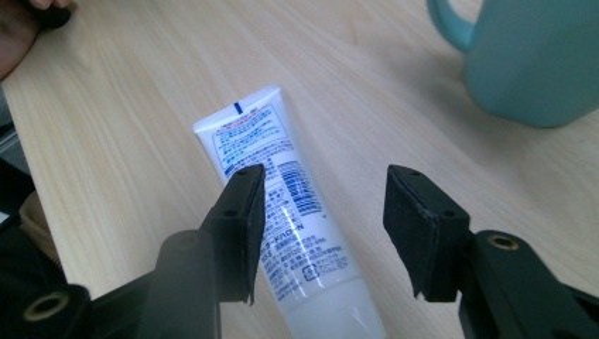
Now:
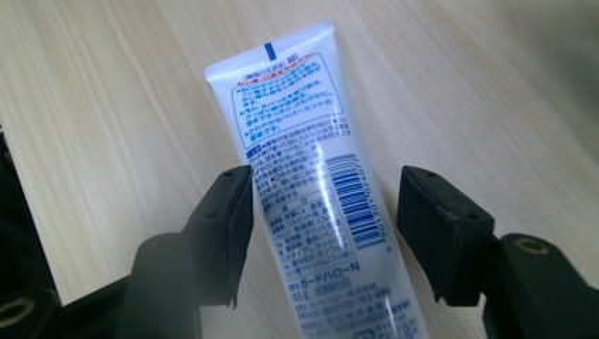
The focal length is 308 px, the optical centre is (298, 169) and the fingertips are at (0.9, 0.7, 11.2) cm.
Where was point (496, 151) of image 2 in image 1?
[400, 153]
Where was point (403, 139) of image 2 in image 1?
[336, 154]
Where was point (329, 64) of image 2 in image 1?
[277, 109]
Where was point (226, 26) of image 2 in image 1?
[207, 96]
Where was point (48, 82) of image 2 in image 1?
[75, 150]
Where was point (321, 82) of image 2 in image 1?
[272, 120]
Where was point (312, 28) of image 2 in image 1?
[266, 90]
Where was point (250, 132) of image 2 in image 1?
[226, 157]
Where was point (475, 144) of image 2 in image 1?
[385, 150]
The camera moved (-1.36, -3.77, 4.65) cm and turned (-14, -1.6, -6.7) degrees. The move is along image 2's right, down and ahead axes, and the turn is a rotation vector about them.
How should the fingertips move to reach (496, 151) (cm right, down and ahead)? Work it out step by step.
Same point in image 1: (400, 153)
Lens distortion: small
With the camera's turn undone = (400, 153) rotated by (14, 1.6, 6.7) degrees = (420, 88)
Parallax in x = 420 − 496 = -76 px
Pixels from centre = 420 − 298 = 122 px
Depth = (focal length × move right − pixels from centre × move ahead) ÷ parallax = (308 × (-1.36) − 122 × 4.65) ÷ (-76) = (-418.88 − 567.3) ÷ (-76) = -986.18 ÷ (-76) = 13.0 cm
Right of the camera = (x − centre x) × depth ÷ focal length = (496 − 298) × 13.0 ÷ 308 = 8.4 cm
Down from the camera = (y − centre y) × depth ÷ focal length = (151 − 169) × 13.0 ÷ 308 = -0.8 cm
From the fingertips = (right, down, depth) − fingertips = (8.4, -0.8, 13.0) − (0.9, 0.7, 11.2) = (7.5, -1.5, 1.8) cm
Between the fingers? no
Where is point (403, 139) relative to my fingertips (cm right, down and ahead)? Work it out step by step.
Same point in image 1: (336, 154)
Lens distortion: small
With the camera's turn undone = (336, 154) rotated by (14, 1.6, 6.7) degrees = (353, 81)
Parallax in y = 81 − 139 = -58 px
Pixels from centre = 81 − 169 = -88 px
Depth = (focal length × move down − pixels from centre × move ahead) ÷ parallax = (308 × (-3.77) − (-88) × 4.65) ÷ (-58) = (-1161.16 − (-409.2)) ÷ (-58) = -751.96 ÷ (-58) = 13.0 cm
Right of the camera = (x − centre x) × depth ÷ focal length = (403 − 298) × 13.0 ÷ 308 = 4.4 cm
Down from the camera = (y − centre y) × depth ÷ focal length = (139 − 169) × 13.0 ÷ 308 = -1.3 cm
From the fingertips = (right, down, depth) − fingertips = (4.4, -1.3, 13.0) − (0.9, 0.7, 11.2) = (3.5, -2.0, 1.8) cm
Between the fingers? no
